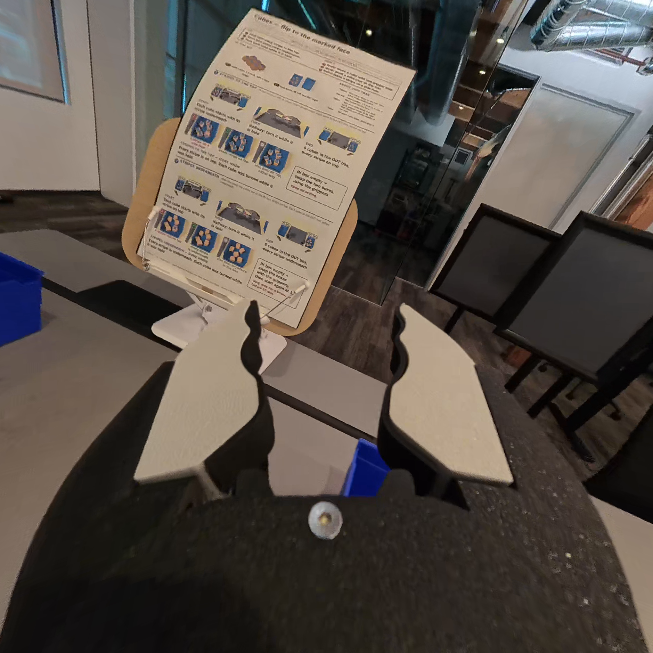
Prompt: Does point (527, 271) or point (514, 197) sit farther from the camera?
Response: point (514, 197)

Prompt: Give an estimate of the distance between point (423, 205) and point (354, 186). Roughly is fine.
Response: approximately 4.7 m

Prompt: the depth at point (423, 205)? Roughly is fine.
Response: approximately 4.5 m

Prompt: between point (29, 184) and point (354, 186) which is further from camera
Response: point (29, 184)

Prompt: What's the 3D distance point (527, 271) to point (449, 299)? Roughly is fine.
Response: approximately 0.2 m

Prompt: What is the depth value of point (449, 299)? Roughly is fine.
Response: approximately 1.0 m

Prompt: In this picture, how far from the camera is point (383, 29)? Roughly is fine.
Response: approximately 3.9 m

